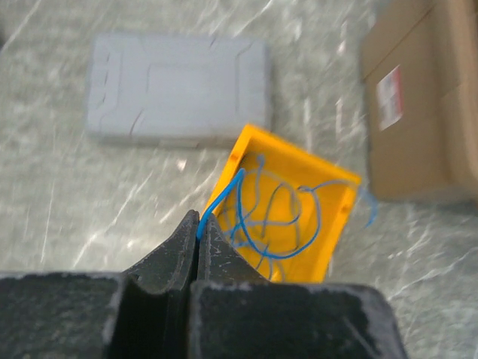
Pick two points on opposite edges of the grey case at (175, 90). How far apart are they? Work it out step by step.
True size ≈ 18.8 cm
Edges: (89, 87), (269, 94)
Apparent size = √((269 - 89)² + (94 - 87)²) = 180 px
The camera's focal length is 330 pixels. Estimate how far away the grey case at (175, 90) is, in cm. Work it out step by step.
Distance from the camera = focal length · true size / apparent size = 330 · 18.8 / 180 = 34.5 cm
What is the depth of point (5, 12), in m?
0.398
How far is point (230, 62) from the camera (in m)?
0.347
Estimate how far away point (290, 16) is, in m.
0.417
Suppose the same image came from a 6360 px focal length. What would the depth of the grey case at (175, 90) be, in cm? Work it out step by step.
Distance from the camera = focal length · true size / apparent size = 6360 · 18.8 / 180 = 664.3 cm
